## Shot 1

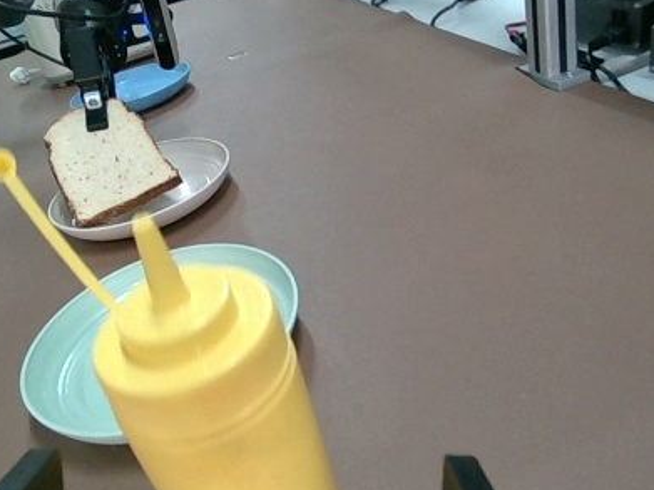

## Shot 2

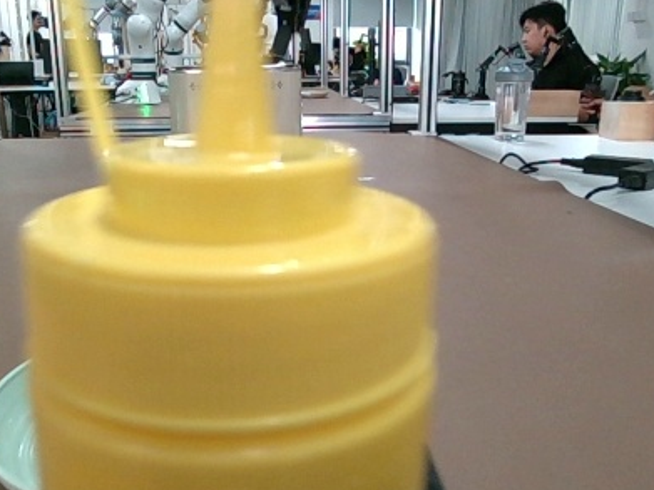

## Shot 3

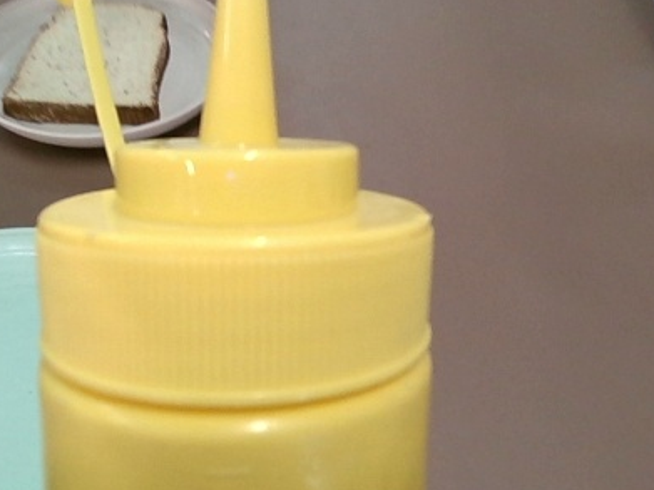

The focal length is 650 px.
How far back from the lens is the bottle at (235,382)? 7.8 cm.
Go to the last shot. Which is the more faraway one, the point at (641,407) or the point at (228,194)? The point at (641,407).
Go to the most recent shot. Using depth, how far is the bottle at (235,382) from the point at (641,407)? 32.9 cm.
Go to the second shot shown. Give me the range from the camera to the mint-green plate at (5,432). 30.6 cm.
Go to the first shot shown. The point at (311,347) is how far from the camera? 43.5 cm.
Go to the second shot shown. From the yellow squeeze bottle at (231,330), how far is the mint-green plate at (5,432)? 28.5 cm.
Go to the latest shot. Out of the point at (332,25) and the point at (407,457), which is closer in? The point at (407,457).
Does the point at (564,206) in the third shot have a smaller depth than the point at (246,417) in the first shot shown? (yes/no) No.
